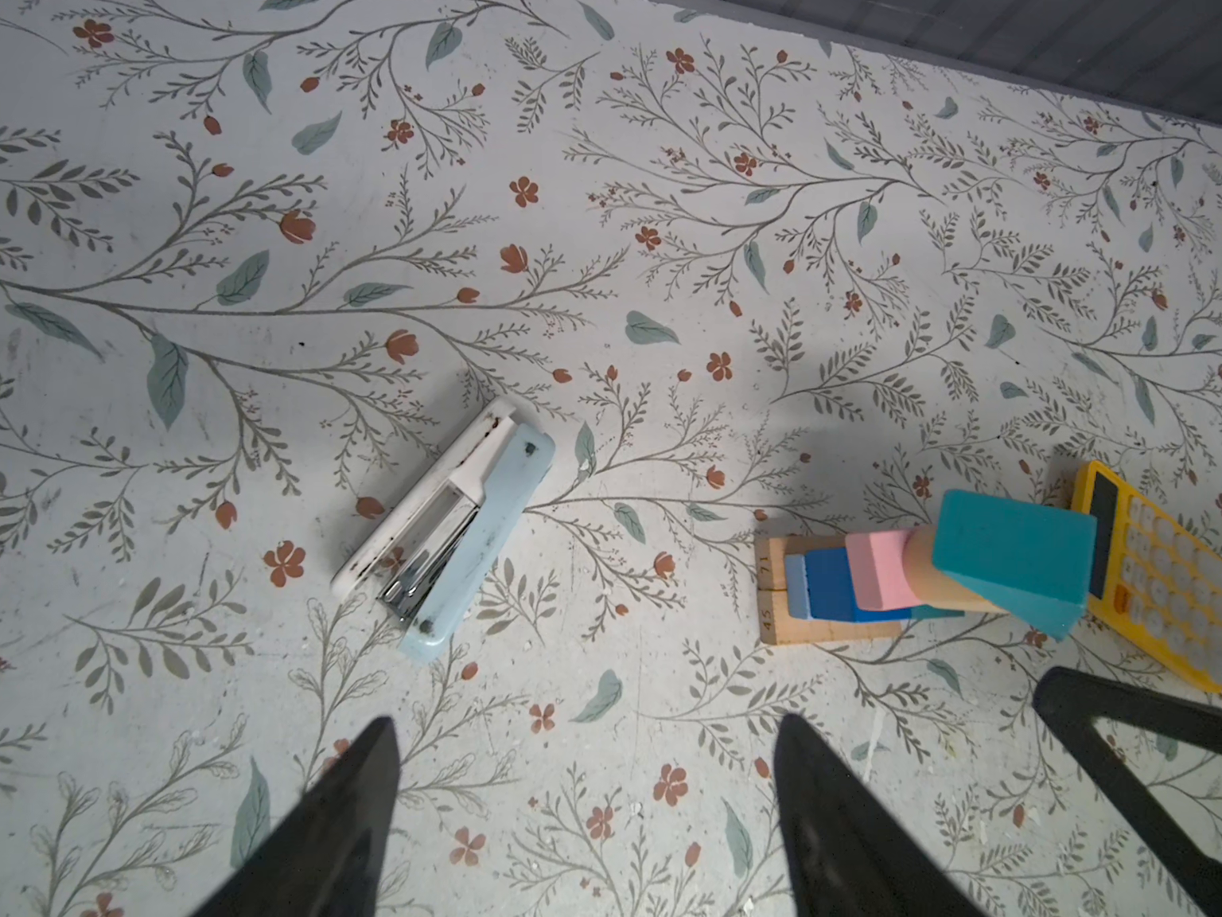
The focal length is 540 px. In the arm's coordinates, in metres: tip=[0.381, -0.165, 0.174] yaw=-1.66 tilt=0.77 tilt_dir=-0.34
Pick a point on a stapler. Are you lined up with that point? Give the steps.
Stapler: at (428, 554)
Spot straight below the gripper: (496, 662)
Offset right in the picture: about -0.032 m
Offset up in the picture: about 0.042 m
Picture right, in the arm's axes = (cos(yaw), sin(yaw)) = (cos(-1.66), sin(-1.66)) = (-0.089, -0.996)
Picture up, in the arm's axes = (-sin(yaw), cos(yaw)) = (0.996, -0.089)
Move = offset right * picture right + offset up * picture up = -0.032 * (-0.089, -0.996) + 0.042 * (0.996, -0.089) = (0.045, 0.028) m
Target = tip + move = (0.381, -0.165) + (0.045, 0.028) = (0.426, -0.137) m
Length of the move = sqrt(0.045^2 + 0.028^2) = 0.053 m
Lined up (within 0.02 m)? 0.053 >= 0.02, so no
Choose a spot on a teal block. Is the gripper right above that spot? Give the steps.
Teal block: at (1017, 551)
Spot straight below the gripper: (496, 662)
Offset right in the picture: about 0.160 m
Offset up in the picture: about 0.038 m
Picture right, in the arm's axes = (cos(yaw), sin(yaw)) = (cos(-1.66), sin(-1.66)) = (-0.089, -0.996)
Picture up, in the arm's axes = (-sin(yaw), cos(yaw)) = (0.996, -0.089)
Move = offset right * picture right + offset up * picture up = 0.160 * (-0.089, -0.996) + 0.038 * (0.996, -0.089) = (0.024, -0.163) m
Target = tip + move = (0.381, -0.165) + (0.024, -0.163) = (0.405, -0.328) m
Length of the move = sqrt(0.024^2 + (-0.163)^2) = 0.165 m
Lined up (within 0.02 m)? 0.165 >= 0.02, so no
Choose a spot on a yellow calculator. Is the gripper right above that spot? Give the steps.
Yellow calculator: at (1154, 594)
Spot straight below the gripper: (496, 662)
Offset right in the picture: about 0.400 m
Offset up in the picture: about 0.028 m
Picture right, in the arm's axes = (cos(yaw), sin(yaw)) = (cos(-1.66), sin(-1.66)) = (-0.089, -0.996)
Picture up, in the arm's axes = (-sin(yaw), cos(yaw)) = (0.996, -0.089)
Move = offset right * picture right + offset up * picture up = 0.400 * (-0.089, -0.996) + 0.028 * (0.996, -0.089) = (-0.008, -0.401) m
Target = tip + move = (0.381, -0.165) + (-0.008, -0.401) = (0.373, -0.566) m
Length of the move = sqrt((-0.008)^2 + (-0.401)^2) = 0.401 m
Lined up (within 0.02 m)? 0.401 >= 0.02, so no
